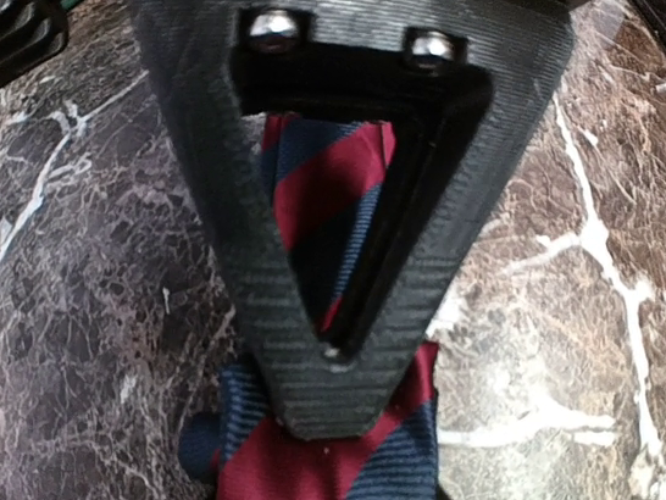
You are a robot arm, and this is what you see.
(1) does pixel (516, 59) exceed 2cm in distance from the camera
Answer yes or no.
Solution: yes
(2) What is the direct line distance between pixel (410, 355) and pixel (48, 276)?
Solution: 12.6cm
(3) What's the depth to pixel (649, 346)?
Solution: 11.3cm
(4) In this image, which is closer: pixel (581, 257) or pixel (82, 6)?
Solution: pixel (581, 257)
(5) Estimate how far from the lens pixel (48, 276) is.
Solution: 12.2cm
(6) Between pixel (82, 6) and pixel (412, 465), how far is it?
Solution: 32.3cm
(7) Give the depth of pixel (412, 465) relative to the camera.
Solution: 6.8cm
